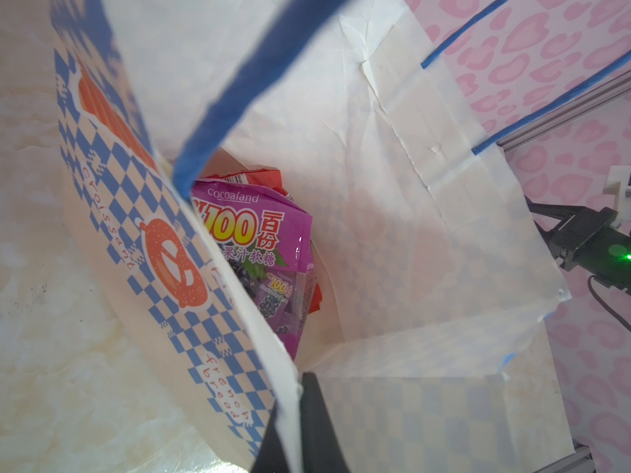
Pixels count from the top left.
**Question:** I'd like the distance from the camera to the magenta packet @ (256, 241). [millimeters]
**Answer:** Depth: 224 mm.

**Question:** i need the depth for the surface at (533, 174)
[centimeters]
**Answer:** It's about 79.2 cm away.

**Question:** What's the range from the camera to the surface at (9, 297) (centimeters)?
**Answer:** Roughly 22.1 cm.

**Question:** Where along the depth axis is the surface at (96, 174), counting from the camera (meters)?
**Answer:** Maybe 0.111 m.

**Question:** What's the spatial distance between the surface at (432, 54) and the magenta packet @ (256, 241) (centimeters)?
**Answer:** ~17.7 cm

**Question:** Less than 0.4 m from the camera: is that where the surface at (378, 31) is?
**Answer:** yes

